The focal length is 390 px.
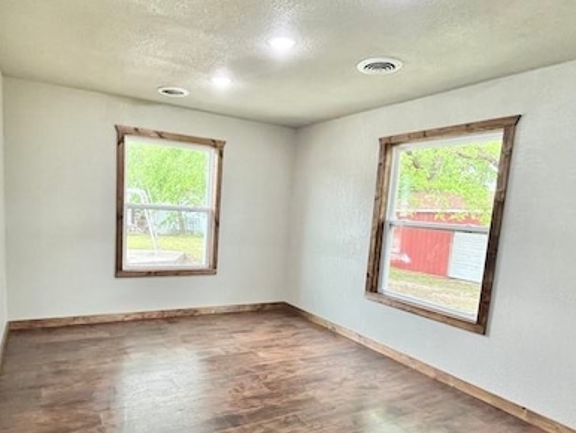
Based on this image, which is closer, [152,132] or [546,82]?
[546,82]

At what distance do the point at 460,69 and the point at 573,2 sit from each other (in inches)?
38.1

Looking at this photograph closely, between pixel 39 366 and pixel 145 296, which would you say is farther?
pixel 145 296

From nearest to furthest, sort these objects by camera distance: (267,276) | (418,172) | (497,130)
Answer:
(497,130) < (418,172) < (267,276)

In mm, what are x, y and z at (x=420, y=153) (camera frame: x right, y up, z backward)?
(1204, 564, -3994)

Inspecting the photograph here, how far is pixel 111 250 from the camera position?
13.5ft

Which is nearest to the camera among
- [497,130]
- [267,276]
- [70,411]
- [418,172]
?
[70,411]

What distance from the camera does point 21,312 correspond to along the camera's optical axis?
3625mm

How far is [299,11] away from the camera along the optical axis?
225 cm

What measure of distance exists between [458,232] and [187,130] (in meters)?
3.02

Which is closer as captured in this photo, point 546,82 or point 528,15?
point 528,15

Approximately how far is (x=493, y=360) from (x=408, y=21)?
2459mm

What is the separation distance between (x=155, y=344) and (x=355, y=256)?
2.31 m

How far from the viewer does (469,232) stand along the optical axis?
3466mm

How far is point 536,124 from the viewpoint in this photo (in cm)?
307

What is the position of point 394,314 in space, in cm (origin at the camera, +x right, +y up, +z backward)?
(101, -98, -393)

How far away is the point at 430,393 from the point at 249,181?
313 cm

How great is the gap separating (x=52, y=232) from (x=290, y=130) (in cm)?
318

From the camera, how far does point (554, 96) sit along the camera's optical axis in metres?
3.00

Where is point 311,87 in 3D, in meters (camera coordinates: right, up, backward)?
(0.16, 1.09, -3.61)

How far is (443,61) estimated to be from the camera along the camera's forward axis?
2994 millimetres

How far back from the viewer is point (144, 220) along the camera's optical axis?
4.38m

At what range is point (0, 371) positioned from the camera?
2.70 meters
